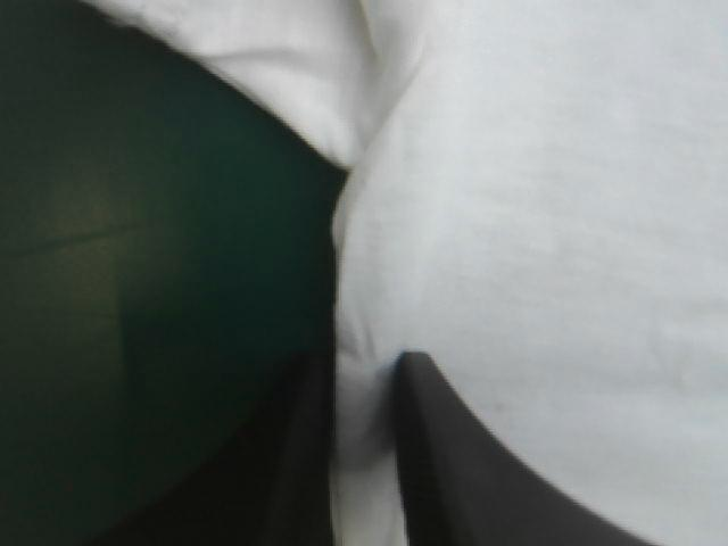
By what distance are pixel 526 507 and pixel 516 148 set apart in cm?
6.3

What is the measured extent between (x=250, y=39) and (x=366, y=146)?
2.6 cm

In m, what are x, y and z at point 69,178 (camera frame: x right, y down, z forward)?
(-0.052, -0.012, 0.103)

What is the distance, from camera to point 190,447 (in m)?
0.115

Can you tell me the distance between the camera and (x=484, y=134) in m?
0.104

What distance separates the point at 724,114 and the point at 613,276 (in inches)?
1.45

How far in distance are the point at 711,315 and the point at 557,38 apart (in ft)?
0.212

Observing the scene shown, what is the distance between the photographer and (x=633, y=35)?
0.339ft

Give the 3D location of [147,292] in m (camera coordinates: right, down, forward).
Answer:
(-0.041, 0.009, 0.109)

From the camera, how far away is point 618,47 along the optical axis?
0.103 m

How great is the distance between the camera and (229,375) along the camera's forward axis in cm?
11.2

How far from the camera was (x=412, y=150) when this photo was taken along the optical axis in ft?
0.328

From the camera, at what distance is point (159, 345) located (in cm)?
11.1

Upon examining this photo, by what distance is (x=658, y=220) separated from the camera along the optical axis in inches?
4.41

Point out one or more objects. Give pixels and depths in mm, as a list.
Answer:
- T-shirt (546, 228): 109 mm
